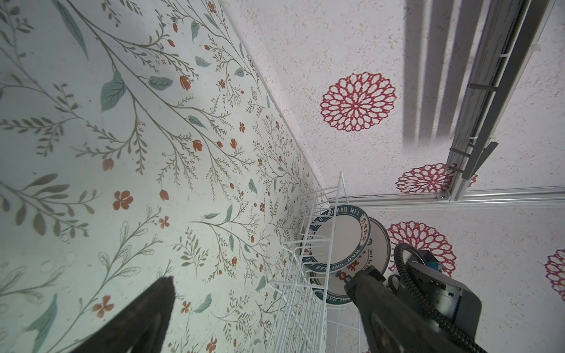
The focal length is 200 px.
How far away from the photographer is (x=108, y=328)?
5.8 cm

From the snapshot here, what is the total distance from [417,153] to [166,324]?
2.313 ft

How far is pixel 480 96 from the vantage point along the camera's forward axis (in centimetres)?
30.0

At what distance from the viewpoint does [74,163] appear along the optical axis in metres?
0.151

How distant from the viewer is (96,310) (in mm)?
154

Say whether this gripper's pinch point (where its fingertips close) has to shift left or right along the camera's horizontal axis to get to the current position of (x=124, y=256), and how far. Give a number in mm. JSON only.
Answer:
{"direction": "left", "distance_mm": 123}

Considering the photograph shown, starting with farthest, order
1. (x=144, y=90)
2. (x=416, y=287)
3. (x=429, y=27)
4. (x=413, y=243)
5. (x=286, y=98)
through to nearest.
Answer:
(x=413, y=243) → (x=286, y=98) → (x=429, y=27) → (x=416, y=287) → (x=144, y=90)

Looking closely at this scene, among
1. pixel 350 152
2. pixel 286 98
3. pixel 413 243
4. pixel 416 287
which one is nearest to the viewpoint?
pixel 416 287

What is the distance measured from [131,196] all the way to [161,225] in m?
0.040

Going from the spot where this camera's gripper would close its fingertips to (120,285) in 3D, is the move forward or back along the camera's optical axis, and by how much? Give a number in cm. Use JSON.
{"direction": "forward", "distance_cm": 7.5}

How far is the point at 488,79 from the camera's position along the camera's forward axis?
11.03 inches

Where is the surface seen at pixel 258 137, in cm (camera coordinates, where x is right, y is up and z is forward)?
(-1.5, 6.9, 38.9)

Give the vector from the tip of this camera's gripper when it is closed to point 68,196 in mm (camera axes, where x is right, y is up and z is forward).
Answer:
(-146, 36, 53)

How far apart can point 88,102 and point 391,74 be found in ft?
1.652

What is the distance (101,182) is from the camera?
6.48 inches

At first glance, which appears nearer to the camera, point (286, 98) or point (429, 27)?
point (429, 27)

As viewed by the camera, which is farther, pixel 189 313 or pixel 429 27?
pixel 429 27

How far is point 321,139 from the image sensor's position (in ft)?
2.015

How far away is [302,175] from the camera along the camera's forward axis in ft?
1.894

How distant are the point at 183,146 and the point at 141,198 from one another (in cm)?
7.4

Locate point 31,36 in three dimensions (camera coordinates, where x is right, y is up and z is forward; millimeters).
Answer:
(-165, 92, 139)

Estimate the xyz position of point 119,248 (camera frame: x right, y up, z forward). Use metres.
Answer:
(-0.127, -0.059, 0.171)

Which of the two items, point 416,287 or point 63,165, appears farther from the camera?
point 416,287

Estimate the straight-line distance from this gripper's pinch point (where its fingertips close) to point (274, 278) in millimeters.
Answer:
327

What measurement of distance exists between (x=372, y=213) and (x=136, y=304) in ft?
2.924

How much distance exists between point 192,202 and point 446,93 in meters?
0.548

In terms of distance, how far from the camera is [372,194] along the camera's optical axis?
808 mm
